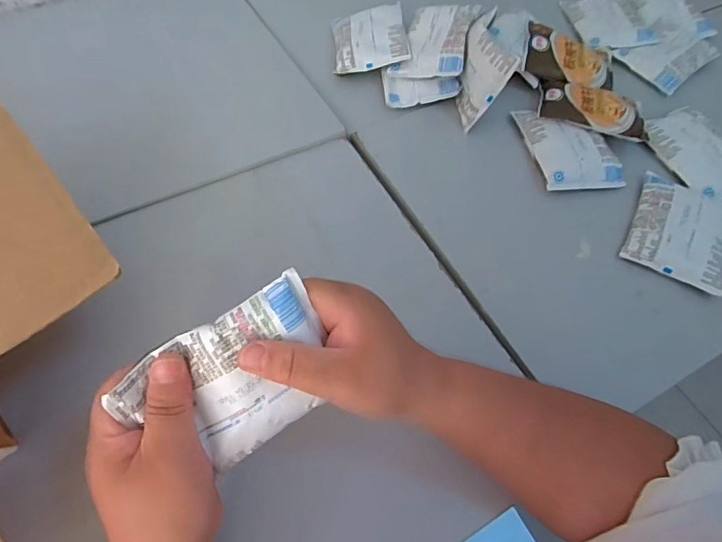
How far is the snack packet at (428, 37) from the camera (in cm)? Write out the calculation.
Opposite edges: (388, 73), (481, 5)
True span ≈ 14.1 cm
Span in the image = √((481 - 388)² + (73 - 5)²) = 115 px
Focal length ≈ 480 px
Distance from the camera = focal length × true span / span in the image = 480 × 14.1 / 115 = 58.9 cm
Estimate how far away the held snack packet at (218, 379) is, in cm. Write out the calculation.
Opposite edges: (110, 415), (306, 290)
True span ≈ 13.6 cm
Span in the image = √((306 - 110)² + (415 - 290)²) = 232 px
Distance from the camera = focal length × true span / span in the image = 480 × 13.6 / 232 = 28.1 cm
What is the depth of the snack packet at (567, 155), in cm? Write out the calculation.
Opposite edges: (510, 112), (624, 185)
True span ≈ 15.7 cm
Span in the image = √((624 - 510)² + (185 - 112)²) = 135 px
Distance from the camera = focal length × true span / span in the image = 480 × 15.7 / 135 = 55.8 cm
